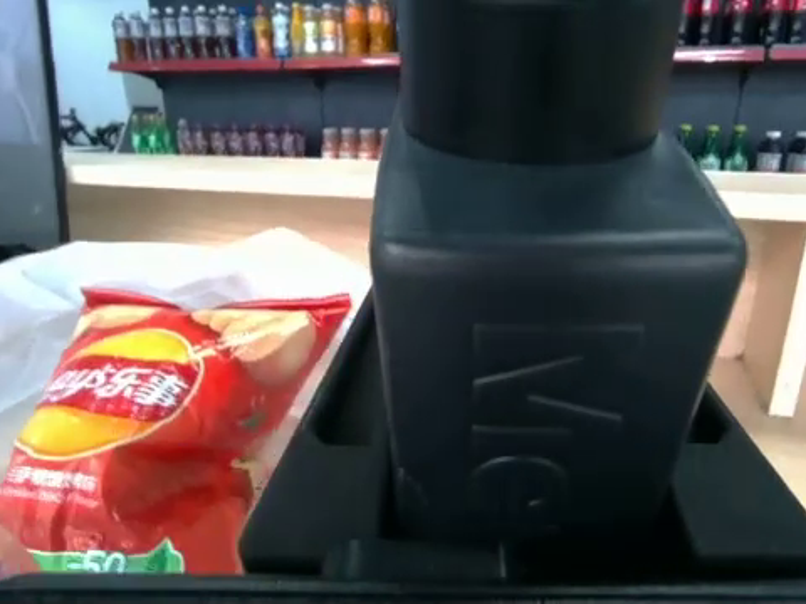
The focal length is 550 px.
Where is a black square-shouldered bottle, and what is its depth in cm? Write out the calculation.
Position in the image: (558, 250)
Endpoints: (373, 270), (743, 270)
Apparent size = 743 − 373 = 370 px
Actual size ≈ 3.4 cm
Depth = focal length × actual size / apparent size = 550 × 3.4 / 370 = 5.1 cm
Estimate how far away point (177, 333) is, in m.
0.272
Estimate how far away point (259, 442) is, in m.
0.300
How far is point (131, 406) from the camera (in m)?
0.237
